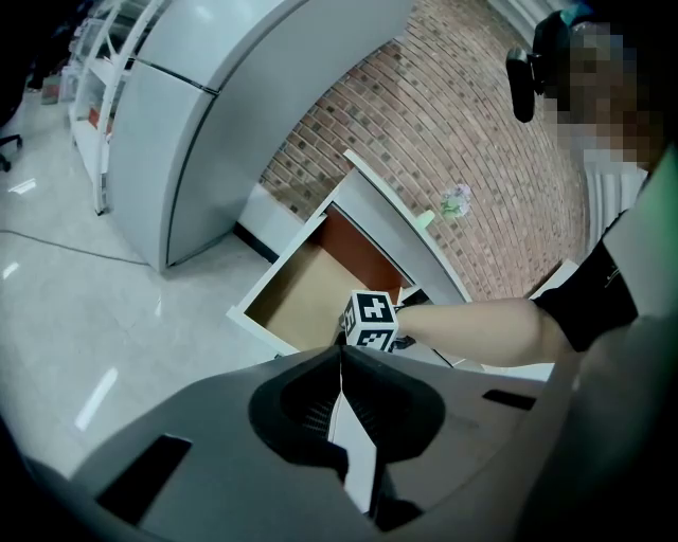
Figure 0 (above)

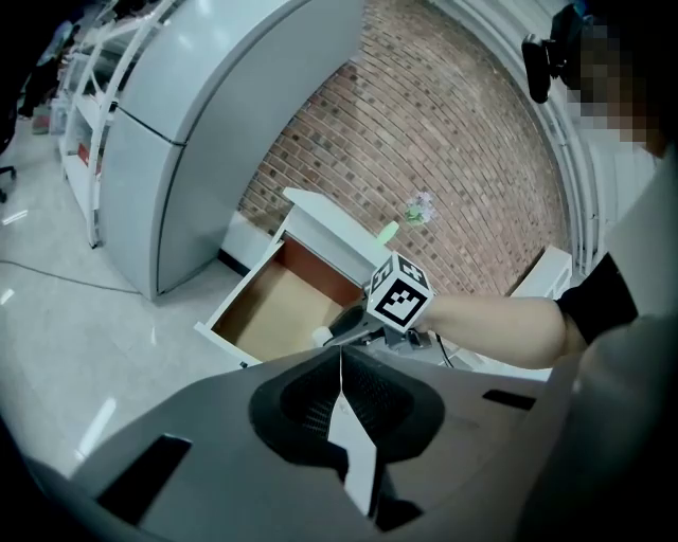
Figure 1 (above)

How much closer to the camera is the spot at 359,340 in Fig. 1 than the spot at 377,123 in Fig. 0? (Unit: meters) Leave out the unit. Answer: 0.391
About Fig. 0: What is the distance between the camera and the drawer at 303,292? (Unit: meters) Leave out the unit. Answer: 0.376
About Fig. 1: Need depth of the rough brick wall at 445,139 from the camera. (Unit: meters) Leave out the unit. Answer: 0.705
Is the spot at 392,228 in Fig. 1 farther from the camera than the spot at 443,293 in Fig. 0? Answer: Yep.
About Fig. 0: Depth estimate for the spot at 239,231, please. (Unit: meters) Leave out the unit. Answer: 0.931
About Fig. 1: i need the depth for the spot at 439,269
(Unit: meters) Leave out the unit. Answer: 1.075
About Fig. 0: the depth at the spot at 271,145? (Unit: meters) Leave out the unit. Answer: 0.613
